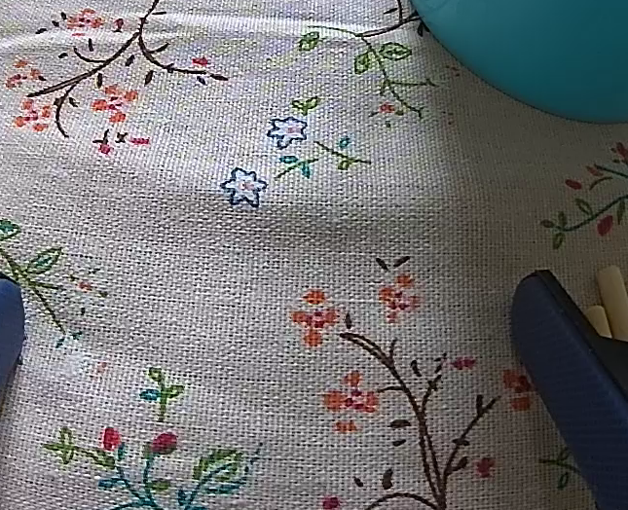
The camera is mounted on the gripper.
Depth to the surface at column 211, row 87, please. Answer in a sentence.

The surface at column 211, row 87 sits 14.8 centimetres from the camera.

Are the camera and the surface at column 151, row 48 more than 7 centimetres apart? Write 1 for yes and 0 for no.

1

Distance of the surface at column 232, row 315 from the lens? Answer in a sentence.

From the look of it, the surface at column 232, row 315 is 12.6 centimetres from the camera.

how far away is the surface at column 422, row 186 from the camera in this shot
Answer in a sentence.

In this image, the depth of the surface at column 422, row 186 is roughly 14.0 centimetres.

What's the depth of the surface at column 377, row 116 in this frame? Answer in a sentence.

The distance between the lens and the surface at column 377, row 116 is 14.7 centimetres.

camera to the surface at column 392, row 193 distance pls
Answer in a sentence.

The depth of the surface at column 392, row 193 is 13.9 centimetres.

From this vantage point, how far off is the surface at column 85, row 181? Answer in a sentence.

The estimated depth of the surface at column 85, row 181 from the camera is 13.6 centimetres.

